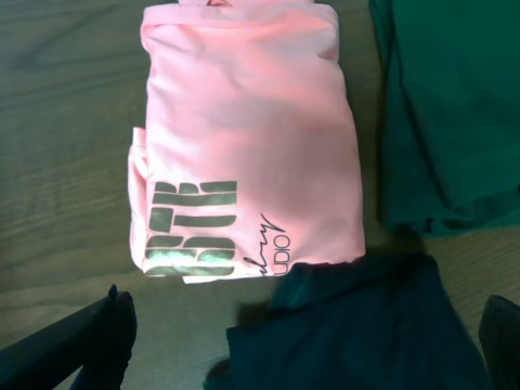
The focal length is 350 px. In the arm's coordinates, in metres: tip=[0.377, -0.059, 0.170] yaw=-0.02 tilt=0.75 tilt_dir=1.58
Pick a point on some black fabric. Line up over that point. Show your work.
Black fabric: pixel (361, 329)
Going straight down, the gripper lands at: (314, 315)
Gap right in the image ≈ 0.033 m
Gap up in the image ≈ -0.009 m
Image right, in the arm's axes = (cos(yaw), sin(yaw)) = (cos(-0.02), sin(-0.02)) = (1.000, -0.020)
Image up, in the arm's axes = (-sin(yaw), cos(yaw)) = (0.020, 1.000)
Move = gap right × image right + gap up × image up = 0.033 × (1.000, -0.020) + (-0.009) × (0.020, 1.000) = (0.033, -0.010) m
Goal = tip + move = (0.377, -0.059) + (0.033, -0.010) = (0.410, -0.069) m
Distance to move = √(0.033² + (-0.010)²) = 0.034 m
Lined up to begin with (within 0.02 m)? 0.034 ≥ 0.02, so no
